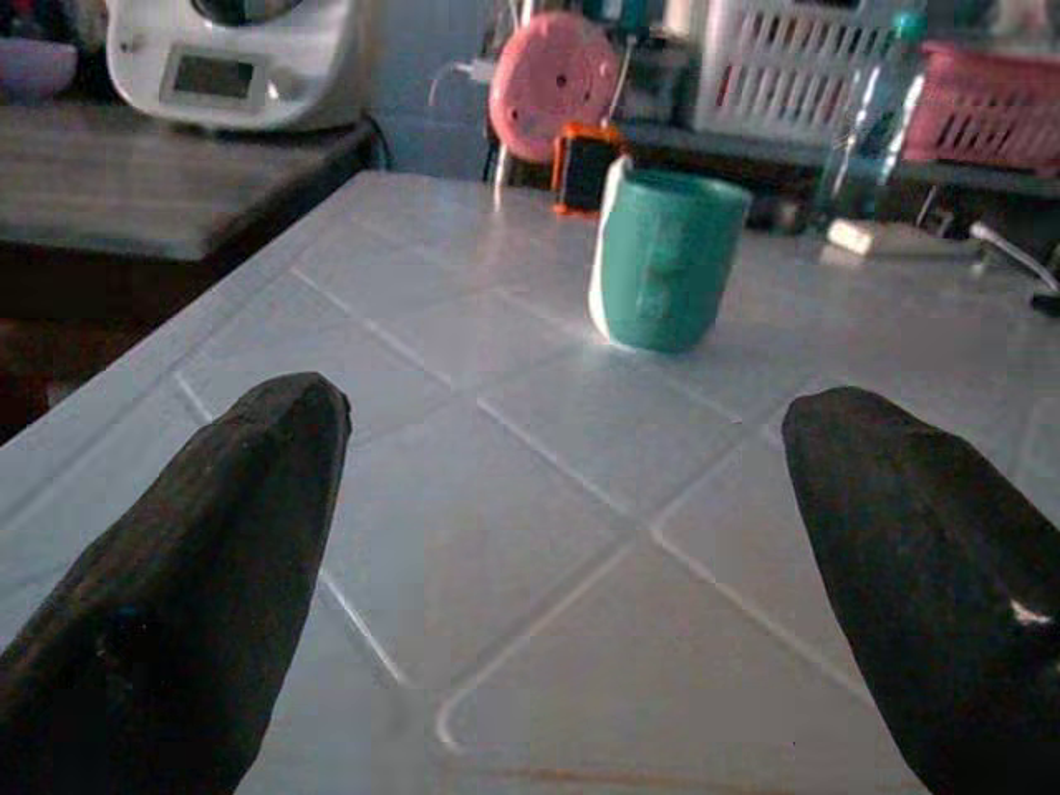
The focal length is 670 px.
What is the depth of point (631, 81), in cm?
76.2
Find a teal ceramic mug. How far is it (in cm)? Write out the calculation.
Location: (671, 227)
Opposite edges: (599, 244), (727, 277)
Size in the image = √((727 - 599)² + (277 - 244)²) = 132 px
True size ≈ 7.2 cm
Depth = focal length × true size / size in the image = 670 × 7.2 / 132 = 36.5 cm
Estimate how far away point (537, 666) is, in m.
0.187
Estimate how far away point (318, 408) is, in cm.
9.0
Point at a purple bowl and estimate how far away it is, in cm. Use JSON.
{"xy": [38, 70], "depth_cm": 89.0}
